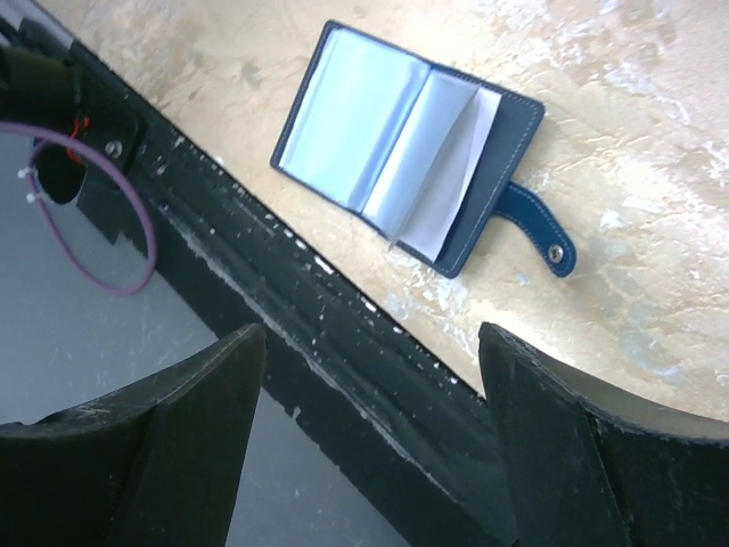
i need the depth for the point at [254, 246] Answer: Approx. 33.6cm
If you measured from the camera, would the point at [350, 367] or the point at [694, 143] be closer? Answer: The point at [694, 143]
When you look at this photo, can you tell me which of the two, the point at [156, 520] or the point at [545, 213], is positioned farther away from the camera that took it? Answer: The point at [545, 213]
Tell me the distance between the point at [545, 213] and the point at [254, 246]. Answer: Approx. 20.6cm
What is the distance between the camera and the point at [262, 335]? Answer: Approx. 14.4cm
